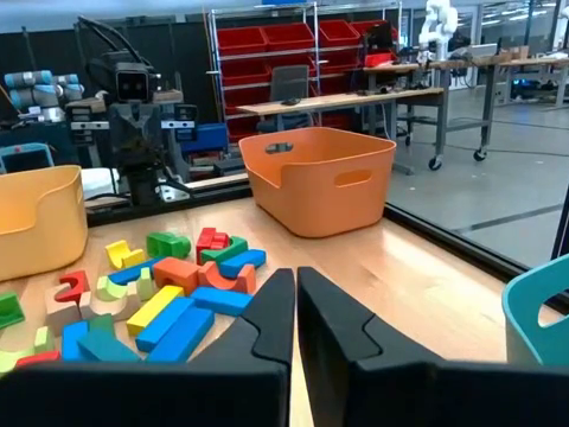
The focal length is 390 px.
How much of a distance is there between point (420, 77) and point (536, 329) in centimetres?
381.3

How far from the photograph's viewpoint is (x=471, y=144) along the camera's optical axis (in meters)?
4.160

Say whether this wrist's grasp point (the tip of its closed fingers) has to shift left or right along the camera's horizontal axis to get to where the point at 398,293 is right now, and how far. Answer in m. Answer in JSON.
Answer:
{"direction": "right", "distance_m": 0.121}

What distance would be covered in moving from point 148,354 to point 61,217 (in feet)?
0.922

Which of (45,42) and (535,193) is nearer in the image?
(535,193)

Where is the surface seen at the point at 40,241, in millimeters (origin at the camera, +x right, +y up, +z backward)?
(-333, -38, -500)

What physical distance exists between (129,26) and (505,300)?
441.3 centimetres

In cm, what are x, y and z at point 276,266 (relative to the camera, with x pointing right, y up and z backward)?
(-1.1, -6.8, -50.1)

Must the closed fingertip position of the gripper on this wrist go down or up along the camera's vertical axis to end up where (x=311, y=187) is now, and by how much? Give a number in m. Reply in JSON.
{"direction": "up", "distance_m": 0.054}

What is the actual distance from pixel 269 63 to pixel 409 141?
170.5 cm

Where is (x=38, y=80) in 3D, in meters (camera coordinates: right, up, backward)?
(-1.579, 0.856, -2.345)

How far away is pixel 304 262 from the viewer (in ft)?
1.662

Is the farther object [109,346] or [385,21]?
[385,21]

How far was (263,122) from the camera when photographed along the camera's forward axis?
353.5 centimetres

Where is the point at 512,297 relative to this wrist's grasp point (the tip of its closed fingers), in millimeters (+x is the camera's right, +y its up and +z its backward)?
(121, -26, -107)

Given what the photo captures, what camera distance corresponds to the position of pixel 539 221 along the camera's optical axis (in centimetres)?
243.4

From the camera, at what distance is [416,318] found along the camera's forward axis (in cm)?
38.7

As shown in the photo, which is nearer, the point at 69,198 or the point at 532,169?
the point at 69,198

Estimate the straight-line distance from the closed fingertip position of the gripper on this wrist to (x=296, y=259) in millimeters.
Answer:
411

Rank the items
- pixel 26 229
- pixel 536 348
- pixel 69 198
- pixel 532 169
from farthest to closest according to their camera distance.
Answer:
pixel 532 169, pixel 69 198, pixel 26 229, pixel 536 348

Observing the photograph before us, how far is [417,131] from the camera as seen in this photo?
4.296 m

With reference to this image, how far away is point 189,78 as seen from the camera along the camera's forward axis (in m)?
4.050

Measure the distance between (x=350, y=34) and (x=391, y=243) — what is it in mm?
4086

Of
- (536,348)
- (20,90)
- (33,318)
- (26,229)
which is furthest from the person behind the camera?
(20,90)

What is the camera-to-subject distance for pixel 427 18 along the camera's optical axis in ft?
11.247

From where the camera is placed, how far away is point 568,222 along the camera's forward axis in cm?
141.7

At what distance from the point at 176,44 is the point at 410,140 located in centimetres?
271.1
